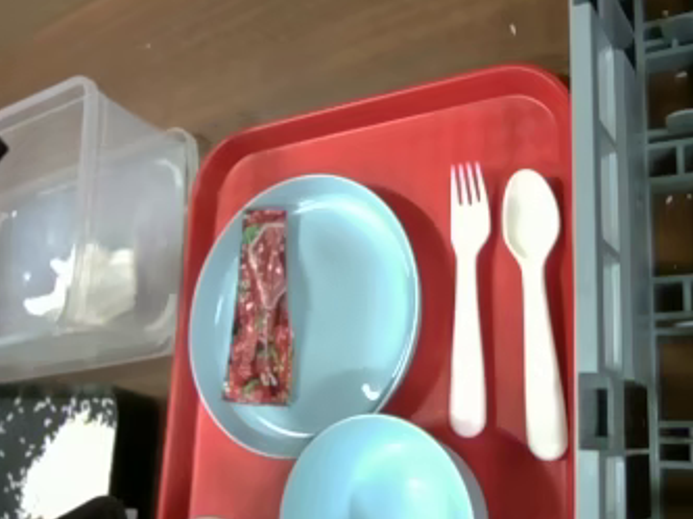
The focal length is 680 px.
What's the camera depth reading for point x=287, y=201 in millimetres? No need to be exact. It's 478 mm away.
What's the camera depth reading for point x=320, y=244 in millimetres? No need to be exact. It's 465 mm away.
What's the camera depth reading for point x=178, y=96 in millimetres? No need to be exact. It's 603 mm away.
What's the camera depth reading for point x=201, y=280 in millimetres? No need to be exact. It's 495 mm away.
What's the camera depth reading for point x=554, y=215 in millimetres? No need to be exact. It's 365 mm away.
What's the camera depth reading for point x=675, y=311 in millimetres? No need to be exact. It's 318 mm away.
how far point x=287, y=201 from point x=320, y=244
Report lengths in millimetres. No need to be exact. I get 40 mm.
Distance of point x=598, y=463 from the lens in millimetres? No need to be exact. Roughly 239 mm.
